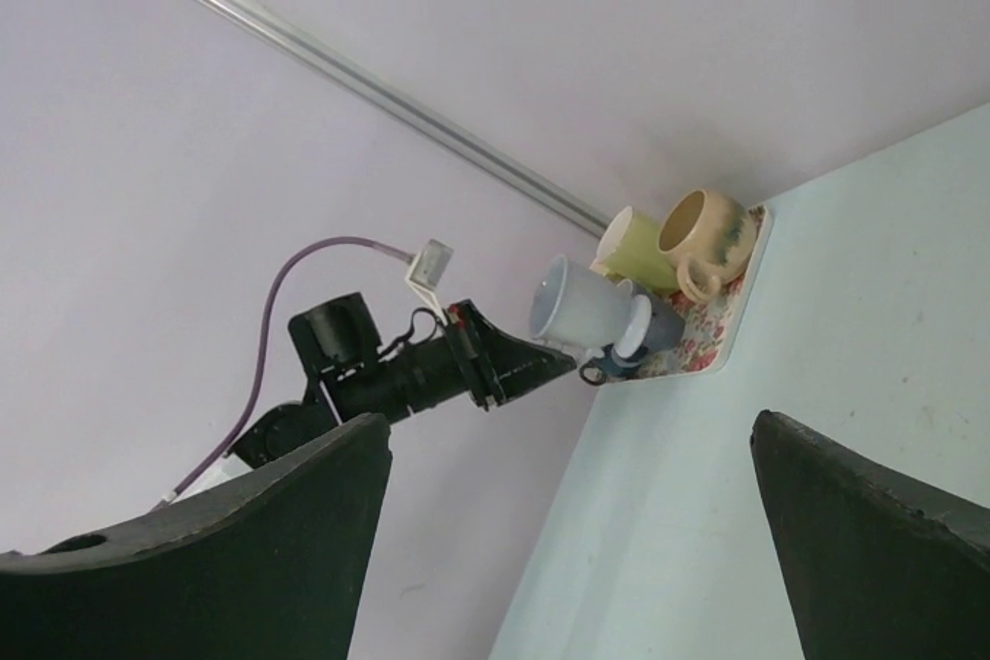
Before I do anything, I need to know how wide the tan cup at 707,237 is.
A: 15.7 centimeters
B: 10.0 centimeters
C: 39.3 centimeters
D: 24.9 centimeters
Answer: B
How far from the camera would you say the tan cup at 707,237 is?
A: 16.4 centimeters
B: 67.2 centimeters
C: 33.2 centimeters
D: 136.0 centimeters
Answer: B
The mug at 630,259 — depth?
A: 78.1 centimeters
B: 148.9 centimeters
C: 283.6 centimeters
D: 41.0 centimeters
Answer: A
